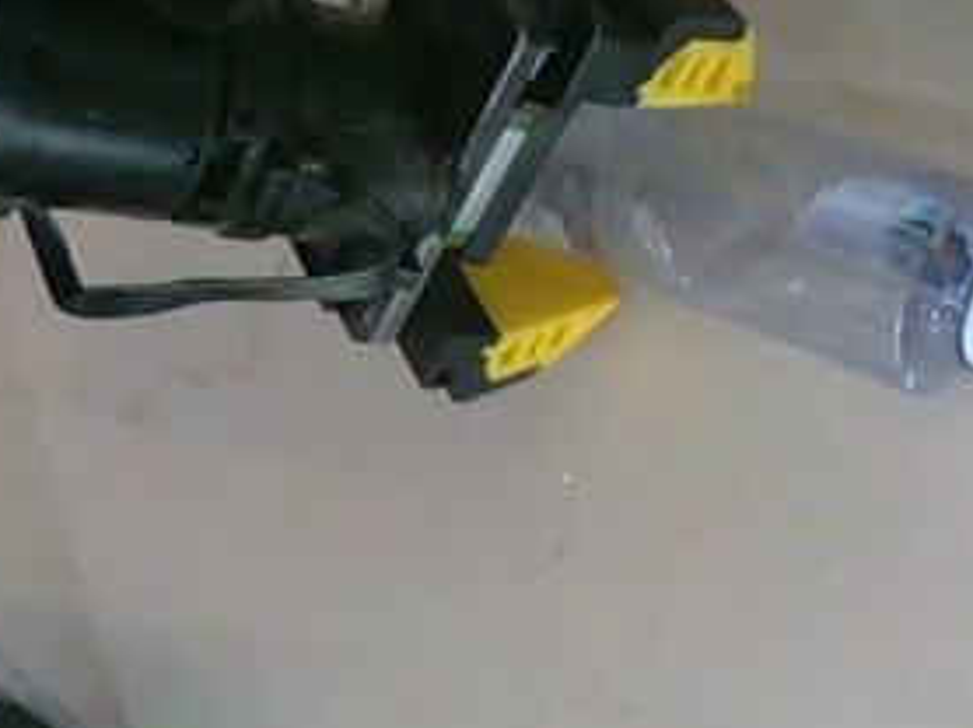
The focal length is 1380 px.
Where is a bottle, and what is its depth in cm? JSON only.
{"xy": [880, 264], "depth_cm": 34.4}
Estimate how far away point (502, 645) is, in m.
0.43
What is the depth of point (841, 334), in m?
0.36
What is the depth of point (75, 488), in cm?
56.7
